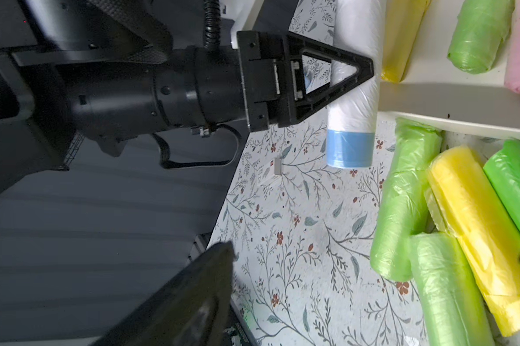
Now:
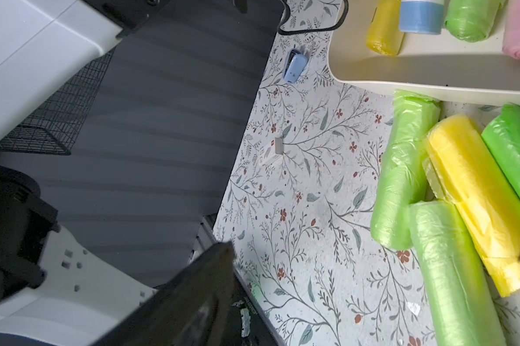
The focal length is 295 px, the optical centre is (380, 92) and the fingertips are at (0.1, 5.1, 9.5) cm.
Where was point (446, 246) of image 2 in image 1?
[447, 280]
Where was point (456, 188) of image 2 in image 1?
[458, 221]
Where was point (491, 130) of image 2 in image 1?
[493, 164]
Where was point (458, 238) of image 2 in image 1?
[459, 272]
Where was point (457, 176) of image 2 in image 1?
[459, 209]
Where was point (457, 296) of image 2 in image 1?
[458, 334]
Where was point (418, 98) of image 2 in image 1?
[421, 127]
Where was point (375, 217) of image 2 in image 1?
[375, 247]
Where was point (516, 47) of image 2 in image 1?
[517, 83]
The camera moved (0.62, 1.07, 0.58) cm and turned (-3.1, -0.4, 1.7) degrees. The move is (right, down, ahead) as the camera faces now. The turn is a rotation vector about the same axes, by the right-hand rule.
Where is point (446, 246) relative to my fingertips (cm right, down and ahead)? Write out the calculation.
Match in image 1: (447, 280)
Lens distortion: small, but non-square pixels can throw off triangulation
Depth: about 23.8 cm
Right of the camera: about 5.3 cm
Down from the camera: about 11.6 cm
Offset = (right, down, depth) - fingertips = (5.3, 11.6, 23.8) - (0.1, 5.1, 9.5) = (5.2, 6.5, 14.3) cm
Would the fingertips close on that exact spot? no
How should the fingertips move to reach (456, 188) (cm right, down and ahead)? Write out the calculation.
Match in image 1: (458, 221)
Lens distortion: small, but non-square pixels can throw off triangulation
Depth: about 24.6 cm
Right of the camera: about 6.3 cm
Down from the camera: about 7.5 cm
Offset = (right, down, depth) - fingertips = (6.3, 7.5, 24.6) - (0.1, 5.1, 9.5) = (6.2, 2.4, 15.1) cm
Would the fingertips close on that exact spot? no
